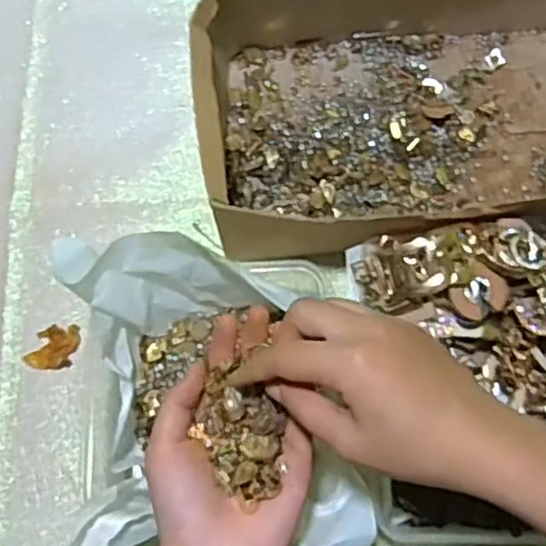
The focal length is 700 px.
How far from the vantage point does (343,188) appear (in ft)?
1.810

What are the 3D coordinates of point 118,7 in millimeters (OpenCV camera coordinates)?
(-148, -257, 649)

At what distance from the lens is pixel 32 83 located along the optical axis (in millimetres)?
632

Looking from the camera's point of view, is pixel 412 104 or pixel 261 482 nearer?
pixel 261 482

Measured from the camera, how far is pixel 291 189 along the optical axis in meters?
0.564

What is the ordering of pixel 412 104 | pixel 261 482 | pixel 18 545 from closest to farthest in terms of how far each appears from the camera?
pixel 261 482, pixel 18 545, pixel 412 104

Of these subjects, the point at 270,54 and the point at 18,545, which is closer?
the point at 18,545

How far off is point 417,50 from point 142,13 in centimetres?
26.2

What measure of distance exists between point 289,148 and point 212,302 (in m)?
0.149

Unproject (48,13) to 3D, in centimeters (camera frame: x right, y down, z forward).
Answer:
(-21.4, -25.1, 64.8)

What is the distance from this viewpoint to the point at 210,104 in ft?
1.632

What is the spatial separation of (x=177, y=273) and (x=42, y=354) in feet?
0.445

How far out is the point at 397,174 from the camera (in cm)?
56.7

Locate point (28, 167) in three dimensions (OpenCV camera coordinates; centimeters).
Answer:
(-21.1, -9.5, 60.5)

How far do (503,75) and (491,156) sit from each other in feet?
0.281

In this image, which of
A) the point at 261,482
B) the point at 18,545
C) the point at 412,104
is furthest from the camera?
the point at 412,104

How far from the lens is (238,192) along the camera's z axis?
0.579m

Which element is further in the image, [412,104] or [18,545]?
[412,104]

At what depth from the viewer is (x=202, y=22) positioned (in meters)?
0.526

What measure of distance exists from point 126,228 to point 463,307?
0.910ft

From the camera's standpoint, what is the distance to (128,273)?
0.482m

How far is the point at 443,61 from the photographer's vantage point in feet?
2.002

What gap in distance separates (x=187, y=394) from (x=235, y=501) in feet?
0.194
